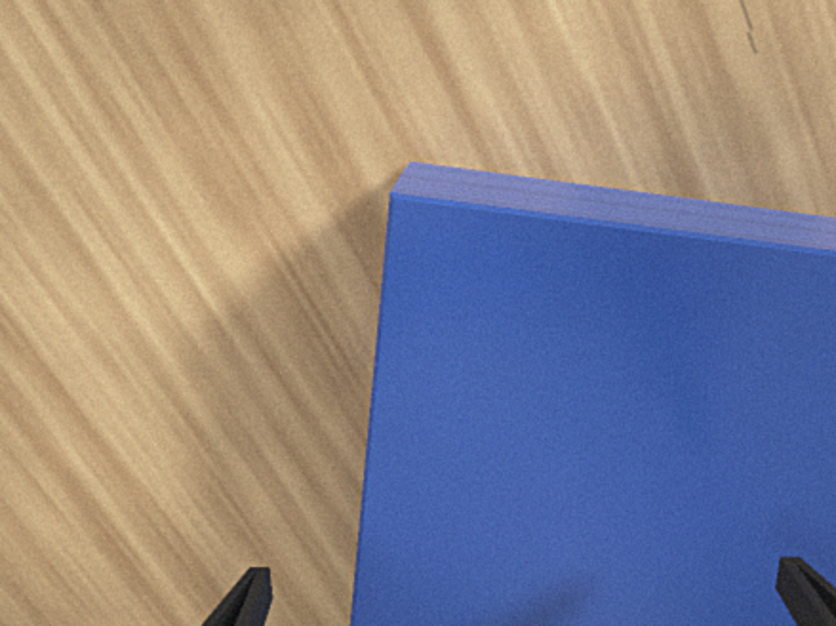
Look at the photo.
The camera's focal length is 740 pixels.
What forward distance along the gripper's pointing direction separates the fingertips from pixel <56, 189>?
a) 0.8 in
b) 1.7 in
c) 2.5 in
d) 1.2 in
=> c)
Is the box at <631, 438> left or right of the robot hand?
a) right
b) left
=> a)
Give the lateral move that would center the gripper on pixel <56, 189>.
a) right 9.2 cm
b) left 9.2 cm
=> b)
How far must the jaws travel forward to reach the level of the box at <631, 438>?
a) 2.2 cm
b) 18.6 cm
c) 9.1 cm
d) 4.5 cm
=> a)
